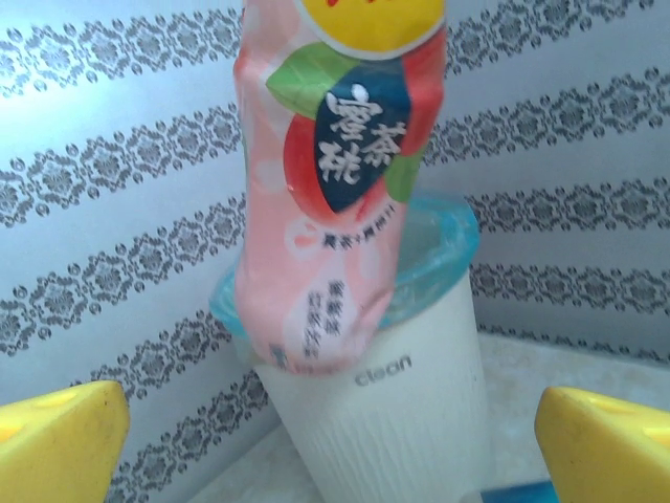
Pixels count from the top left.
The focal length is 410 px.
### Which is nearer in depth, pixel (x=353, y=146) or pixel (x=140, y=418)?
pixel (x=353, y=146)

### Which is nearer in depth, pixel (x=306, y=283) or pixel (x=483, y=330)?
pixel (x=306, y=283)

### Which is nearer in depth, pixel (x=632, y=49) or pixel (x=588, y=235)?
pixel (x=632, y=49)

